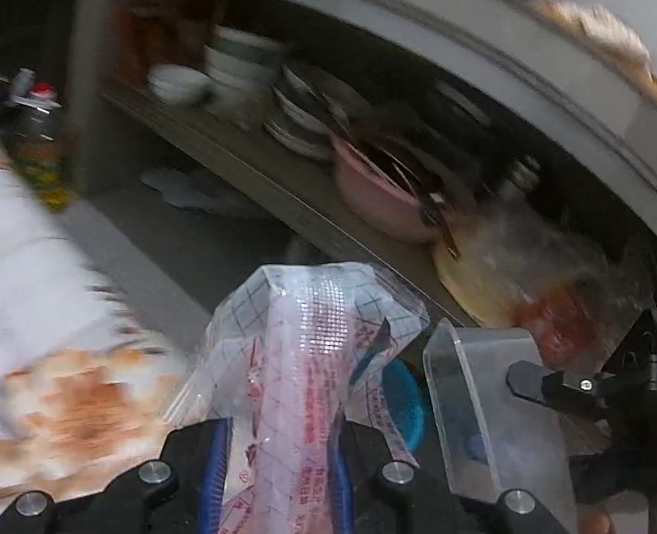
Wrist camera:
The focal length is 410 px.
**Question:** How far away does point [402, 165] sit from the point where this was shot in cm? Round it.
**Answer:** 66 centimeters from the camera.

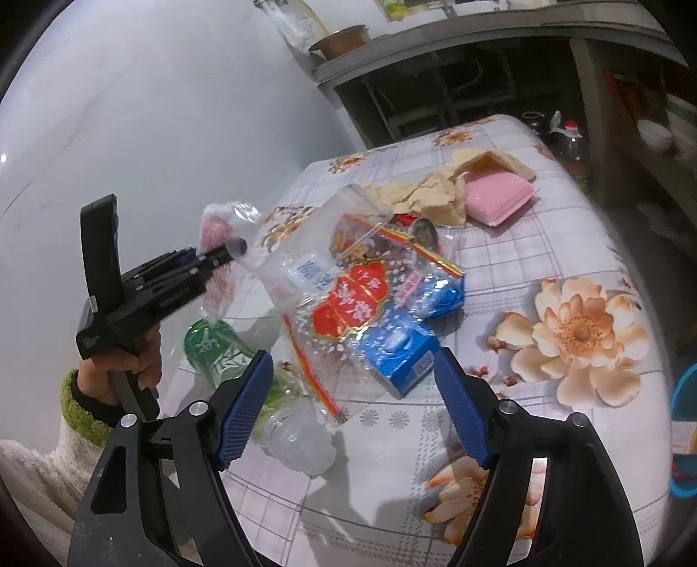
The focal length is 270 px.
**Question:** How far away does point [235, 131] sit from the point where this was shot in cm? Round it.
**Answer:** 54 centimeters from the camera.

